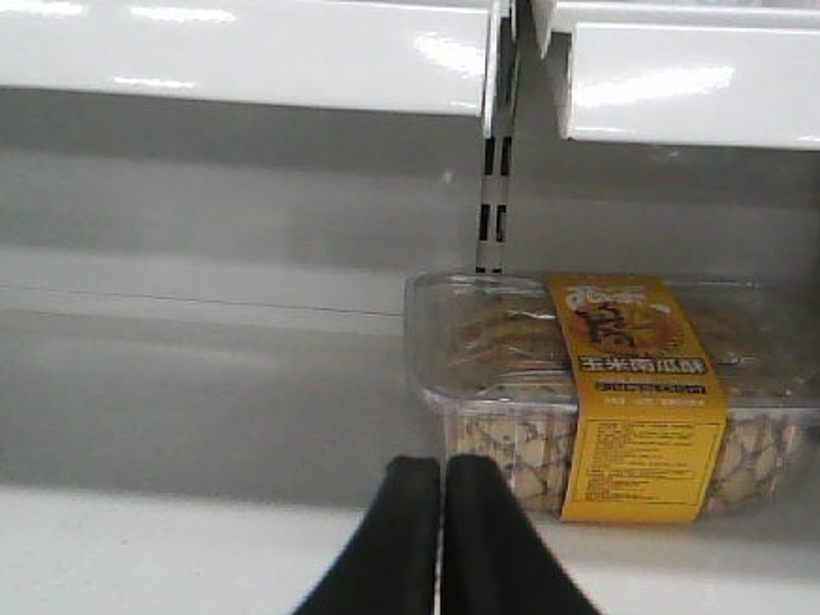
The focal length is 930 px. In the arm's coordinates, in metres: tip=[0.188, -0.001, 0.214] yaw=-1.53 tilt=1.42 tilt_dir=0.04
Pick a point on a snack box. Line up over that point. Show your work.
Snack box: at (632, 388)
Spot straight below the gripper: below the picture
Error right in the picture ≈ 0.104 m
Error up in the picture ≈ 0.286 m
Picture right, in the arm's axes = (cos(yaw), sin(yaw)) = (cos(-1.53), sin(-1.53)) = (0.041, -0.999)
Picture up, in the arm's axes = (-sin(yaw), cos(yaw)) = (0.999, 0.041)
Move = error right * picture right + error up * picture up = 0.104 * (0.041, -0.999) + 0.286 * (0.999, 0.041) = (0.290, -0.092) m
Goal = tip + move = (0.188, -0.001) + (0.290, -0.092) = (0.478, -0.093) m
Length of the move = sqrt(0.290^2 + (-0.092)^2) = 0.304 m
Lined up before the move (within 0.02 m)? 0.304 >= 0.02, so no
